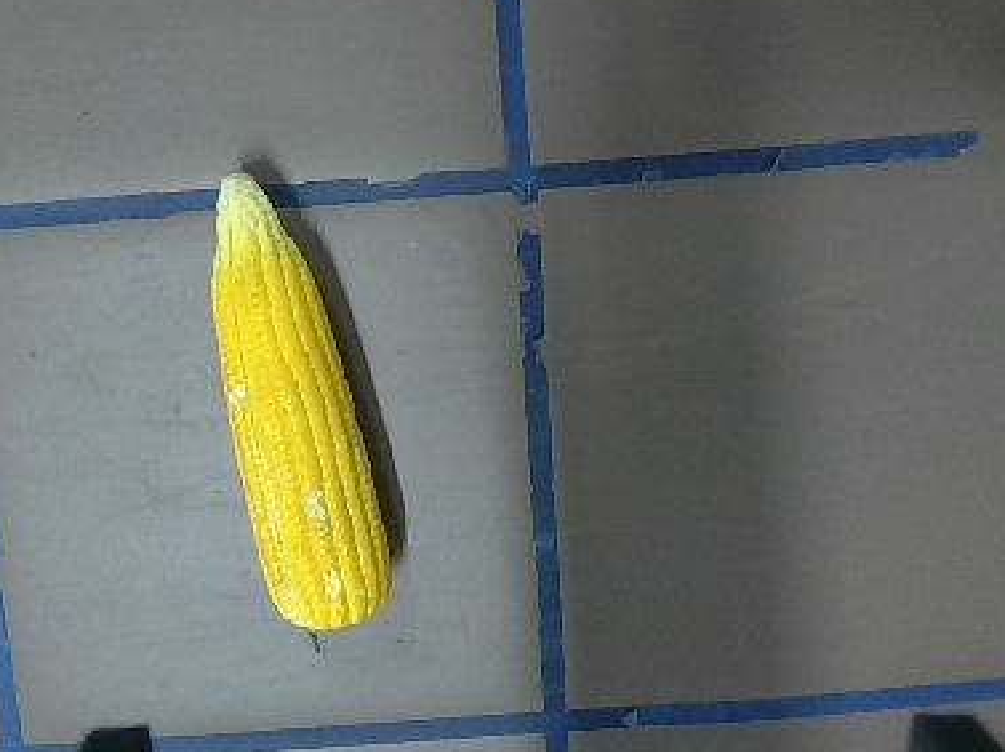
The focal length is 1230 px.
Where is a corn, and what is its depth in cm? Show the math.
Location: (321, 542)
Endpoints: (237, 174), (339, 626)
Size in pixels = √((339 − 237)² + (626 − 174)²) = 463 px
Real size ≈ 19.1 cm
Depth = focal length × real size ÷ size in pixels = 1230 × 19.1 ÷ 463 = 50.7 cm
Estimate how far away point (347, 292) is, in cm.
51.1
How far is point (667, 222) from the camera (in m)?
0.504
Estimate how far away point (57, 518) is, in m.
0.529
